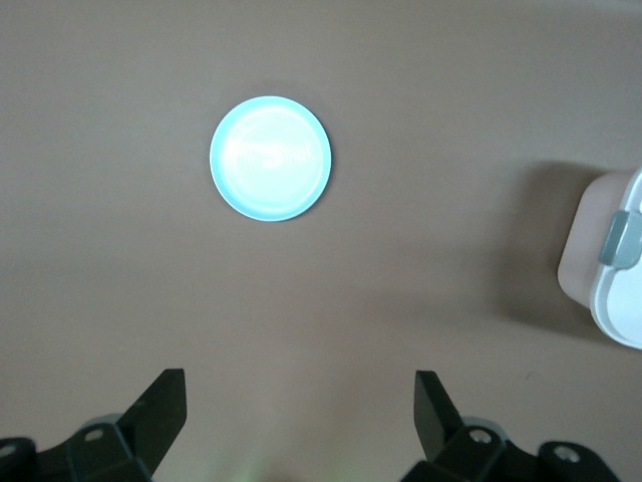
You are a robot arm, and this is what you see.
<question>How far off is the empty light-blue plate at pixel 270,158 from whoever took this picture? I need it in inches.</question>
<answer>23.4 inches, roughly.</answer>
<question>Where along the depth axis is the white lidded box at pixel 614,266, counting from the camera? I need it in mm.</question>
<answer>About 440 millimetres.</answer>
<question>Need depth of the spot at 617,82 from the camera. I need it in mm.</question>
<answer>Estimated at 557 millimetres.</answer>
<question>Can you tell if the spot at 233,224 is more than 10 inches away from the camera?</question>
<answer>yep</answer>
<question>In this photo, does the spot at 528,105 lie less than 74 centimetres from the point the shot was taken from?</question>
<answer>yep</answer>
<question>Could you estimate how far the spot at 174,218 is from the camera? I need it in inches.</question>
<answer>Maybe 24.7 inches.</answer>
